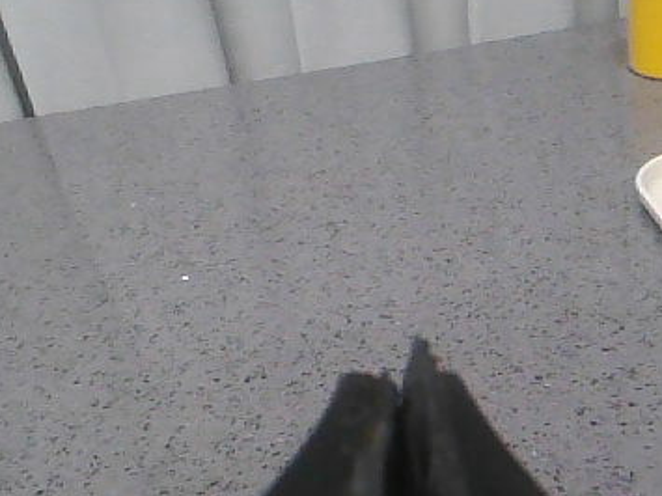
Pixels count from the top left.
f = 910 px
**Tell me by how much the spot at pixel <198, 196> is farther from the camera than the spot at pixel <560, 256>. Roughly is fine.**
128 millimeters

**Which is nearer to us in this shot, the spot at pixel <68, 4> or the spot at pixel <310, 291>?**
the spot at pixel <310, 291>

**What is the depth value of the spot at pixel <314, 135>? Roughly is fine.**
614 millimeters

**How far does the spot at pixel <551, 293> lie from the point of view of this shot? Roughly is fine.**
410 millimeters

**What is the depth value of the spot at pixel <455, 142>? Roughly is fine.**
566 millimeters

